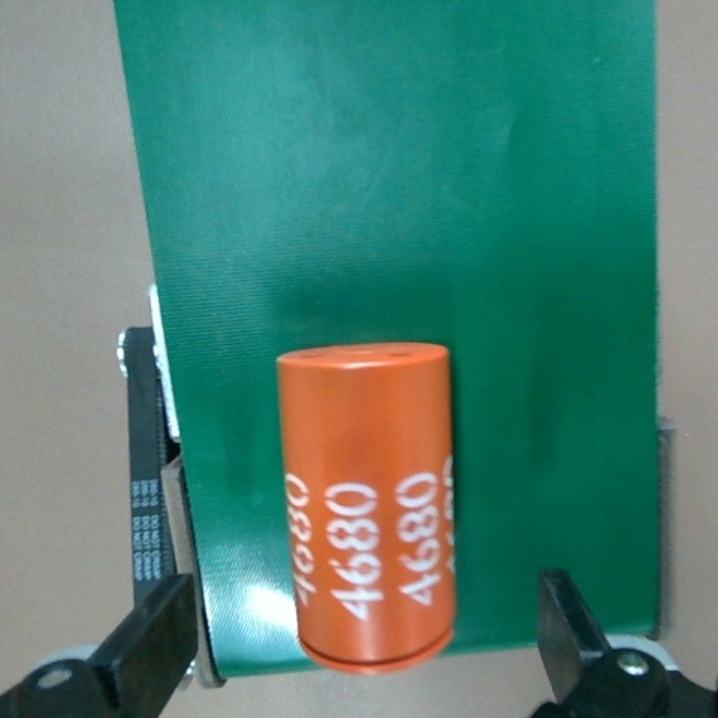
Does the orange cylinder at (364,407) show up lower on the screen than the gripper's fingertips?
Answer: no
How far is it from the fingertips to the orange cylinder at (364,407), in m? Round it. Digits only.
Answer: 0.06
